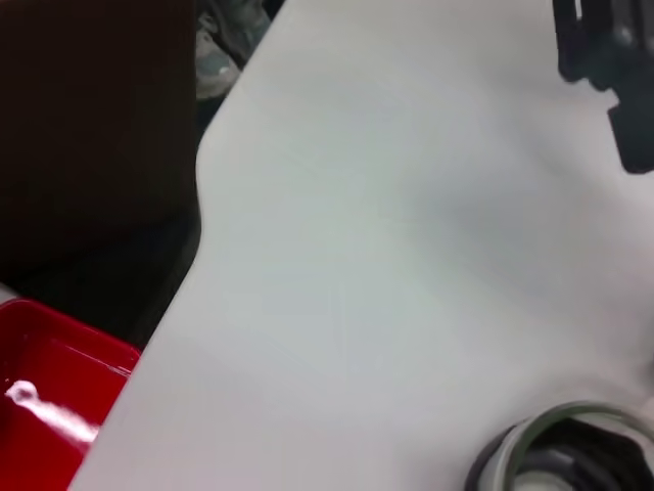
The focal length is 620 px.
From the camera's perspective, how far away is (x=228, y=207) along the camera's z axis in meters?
0.276

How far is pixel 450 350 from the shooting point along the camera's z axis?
0.862 feet

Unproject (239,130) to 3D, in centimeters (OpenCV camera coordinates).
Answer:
(-4.5, -5.6, 29.7)

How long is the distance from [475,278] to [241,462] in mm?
129

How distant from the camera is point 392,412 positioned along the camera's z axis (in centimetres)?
24.6

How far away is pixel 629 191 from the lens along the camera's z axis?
0.317m

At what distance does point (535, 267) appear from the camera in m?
0.289

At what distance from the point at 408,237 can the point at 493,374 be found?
0.070 metres

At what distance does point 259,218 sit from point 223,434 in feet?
0.309

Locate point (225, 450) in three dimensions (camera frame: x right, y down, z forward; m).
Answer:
(-0.040, 0.075, 0.229)

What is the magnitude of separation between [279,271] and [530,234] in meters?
0.122

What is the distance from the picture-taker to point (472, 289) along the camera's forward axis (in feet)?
0.912

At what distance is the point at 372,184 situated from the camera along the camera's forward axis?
0.968 ft

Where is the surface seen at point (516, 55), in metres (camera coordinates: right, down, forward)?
(0.103, -0.107, 0.349)

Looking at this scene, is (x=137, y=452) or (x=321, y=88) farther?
(x=321, y=88)

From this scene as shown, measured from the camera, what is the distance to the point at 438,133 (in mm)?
316

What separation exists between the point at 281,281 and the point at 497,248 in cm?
10.3

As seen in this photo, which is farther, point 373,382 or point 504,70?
point 504,70

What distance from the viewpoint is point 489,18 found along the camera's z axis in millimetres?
359
